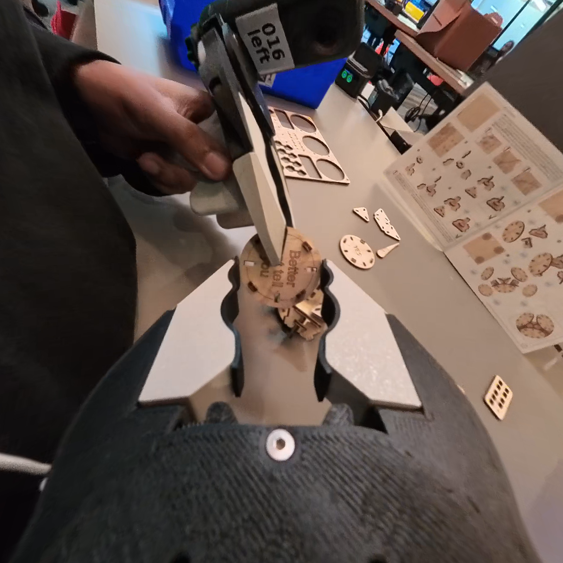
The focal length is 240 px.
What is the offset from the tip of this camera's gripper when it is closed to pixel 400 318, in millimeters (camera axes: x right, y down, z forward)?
(141, 58, 127)

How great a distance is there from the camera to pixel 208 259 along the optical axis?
0.220m

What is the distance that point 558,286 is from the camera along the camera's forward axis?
0.316m

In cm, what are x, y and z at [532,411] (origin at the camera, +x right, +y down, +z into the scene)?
(30.2, 15.6, 28.4)

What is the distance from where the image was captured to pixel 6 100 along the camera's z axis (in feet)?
0.362

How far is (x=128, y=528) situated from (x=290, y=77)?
56.2 cm

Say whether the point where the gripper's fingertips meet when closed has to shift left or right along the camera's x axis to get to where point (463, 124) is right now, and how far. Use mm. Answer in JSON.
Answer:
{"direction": "right", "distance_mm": 279}

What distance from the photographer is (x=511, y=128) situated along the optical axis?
33.1cm

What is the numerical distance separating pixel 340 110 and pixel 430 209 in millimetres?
340

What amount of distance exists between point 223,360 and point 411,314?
0.921ft

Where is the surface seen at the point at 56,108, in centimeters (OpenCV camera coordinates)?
(-12.9, -9.9, 13.5)

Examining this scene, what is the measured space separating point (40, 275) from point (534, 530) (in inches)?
16.21

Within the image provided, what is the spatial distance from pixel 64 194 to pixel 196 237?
0.105 m

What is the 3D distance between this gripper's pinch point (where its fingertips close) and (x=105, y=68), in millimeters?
168

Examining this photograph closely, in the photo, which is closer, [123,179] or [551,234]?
[123,179]

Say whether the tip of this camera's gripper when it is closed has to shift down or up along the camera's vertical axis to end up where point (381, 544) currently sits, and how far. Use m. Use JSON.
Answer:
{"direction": "down", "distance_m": 0.057}

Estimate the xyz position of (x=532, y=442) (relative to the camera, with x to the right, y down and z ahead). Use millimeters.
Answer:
(276, 177, 259)

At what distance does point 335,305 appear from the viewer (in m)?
0.096

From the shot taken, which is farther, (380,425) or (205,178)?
(205,178)

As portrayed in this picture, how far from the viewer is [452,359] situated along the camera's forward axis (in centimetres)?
27.7

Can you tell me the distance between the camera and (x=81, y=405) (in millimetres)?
119

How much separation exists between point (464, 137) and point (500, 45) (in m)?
5.089

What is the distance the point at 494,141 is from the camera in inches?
13.50

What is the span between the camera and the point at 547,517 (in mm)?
219

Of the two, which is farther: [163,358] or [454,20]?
[454,20]

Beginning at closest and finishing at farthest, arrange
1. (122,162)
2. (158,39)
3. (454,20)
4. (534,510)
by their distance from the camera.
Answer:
1. (122,162)
2. (534,510)
3. (158,39)
4. (454,20)

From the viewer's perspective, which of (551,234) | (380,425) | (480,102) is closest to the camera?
(380,425)
